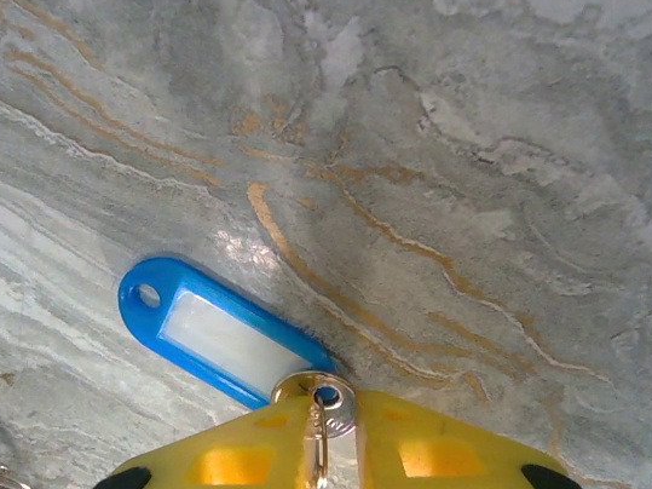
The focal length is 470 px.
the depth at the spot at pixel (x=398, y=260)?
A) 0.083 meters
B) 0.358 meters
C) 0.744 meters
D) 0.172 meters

A) 0.083 meters

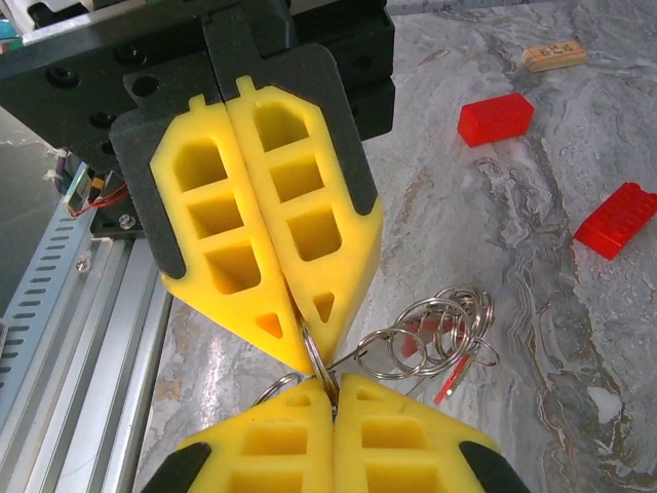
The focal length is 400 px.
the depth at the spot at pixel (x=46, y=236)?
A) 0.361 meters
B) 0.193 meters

A) 0.361 meters

